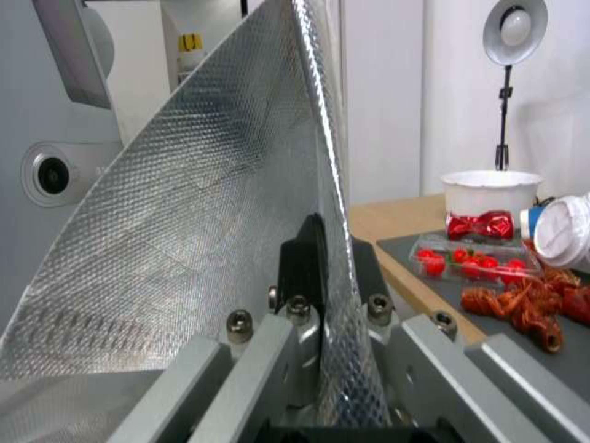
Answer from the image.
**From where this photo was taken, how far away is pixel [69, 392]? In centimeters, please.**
15.4 centimeters

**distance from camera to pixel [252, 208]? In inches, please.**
7.1 inches

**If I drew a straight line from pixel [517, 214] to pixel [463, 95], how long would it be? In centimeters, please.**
66.1 centimeters

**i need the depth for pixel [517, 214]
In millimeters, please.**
671 millimeters

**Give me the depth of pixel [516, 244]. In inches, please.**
23.4 inches

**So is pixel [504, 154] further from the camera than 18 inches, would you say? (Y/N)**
Y

